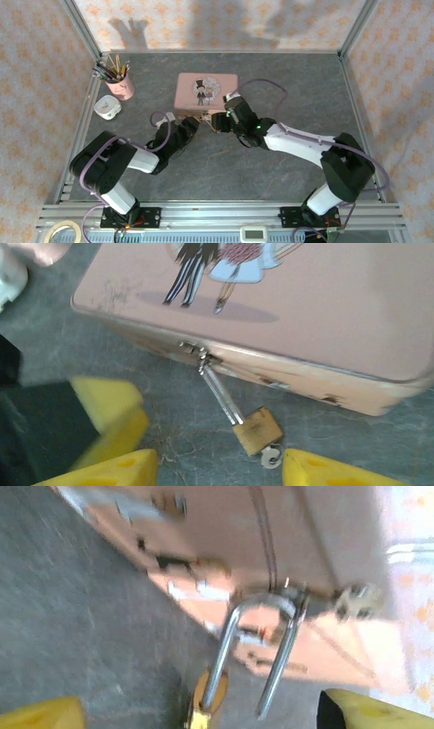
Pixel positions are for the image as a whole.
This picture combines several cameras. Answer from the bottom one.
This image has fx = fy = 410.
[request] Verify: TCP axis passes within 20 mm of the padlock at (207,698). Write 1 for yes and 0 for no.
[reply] 0
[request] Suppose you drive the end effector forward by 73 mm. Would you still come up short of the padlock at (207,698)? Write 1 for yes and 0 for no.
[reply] 0
